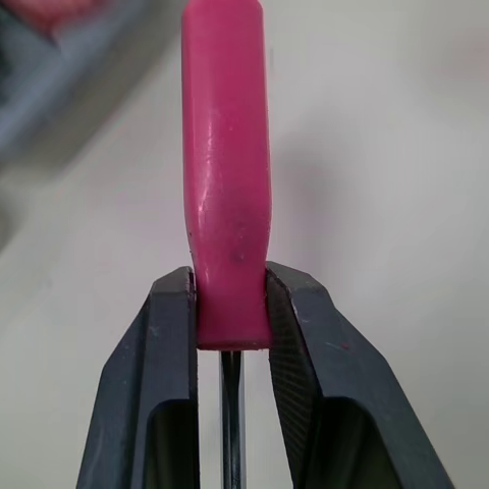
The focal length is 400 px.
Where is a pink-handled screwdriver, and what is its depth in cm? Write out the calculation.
Pixel: (224, 154)
Edges: (189, 245), (267, 242)
Apparent span = √((267 - 189)² + (245 - 242)²) = 78 px
Actual span ≈ 1.7 cm
Distance from the camera = focal length × actual span / apparent span = 400 × 1.7 / 78 = 8.7 cm
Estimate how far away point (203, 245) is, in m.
0.089
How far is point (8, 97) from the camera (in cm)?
15.3
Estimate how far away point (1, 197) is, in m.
0.151
